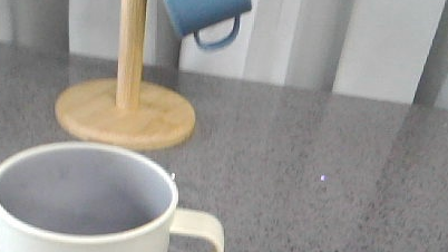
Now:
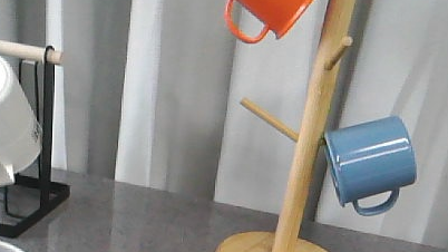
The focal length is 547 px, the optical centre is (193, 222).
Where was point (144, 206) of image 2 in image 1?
out of view
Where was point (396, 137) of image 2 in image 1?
out of view
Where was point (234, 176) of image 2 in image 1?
[86, 22]
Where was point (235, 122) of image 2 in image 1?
out of view
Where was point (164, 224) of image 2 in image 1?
[3, 77]
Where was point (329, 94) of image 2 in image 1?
out of view
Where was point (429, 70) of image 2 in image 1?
out of view
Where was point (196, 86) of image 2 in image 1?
out of view
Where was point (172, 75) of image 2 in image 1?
out of view
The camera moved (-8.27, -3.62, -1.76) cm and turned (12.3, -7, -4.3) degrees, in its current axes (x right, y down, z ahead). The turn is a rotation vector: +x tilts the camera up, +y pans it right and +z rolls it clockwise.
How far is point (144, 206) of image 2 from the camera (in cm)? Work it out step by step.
In image 1: out of view, so can't triangulate
Estimated depth ≈ 66.4 cm
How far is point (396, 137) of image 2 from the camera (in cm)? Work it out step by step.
In image 1: out of view, so can't triangulate
Estimated depth ≈ 48.2 cm
